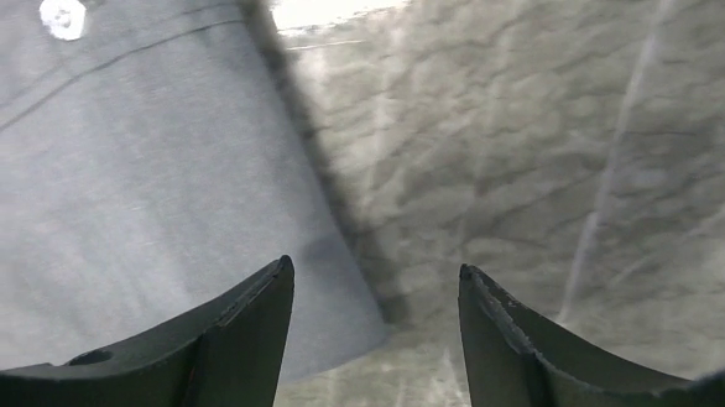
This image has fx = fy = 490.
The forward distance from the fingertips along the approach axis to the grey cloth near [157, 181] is 24 millimeters.
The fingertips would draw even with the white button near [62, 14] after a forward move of 47 millimeters.
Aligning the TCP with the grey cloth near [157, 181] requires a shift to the left.
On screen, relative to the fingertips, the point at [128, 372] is lower.
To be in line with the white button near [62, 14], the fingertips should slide 88 millimeters to the left.
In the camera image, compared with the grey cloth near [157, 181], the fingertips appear lower.
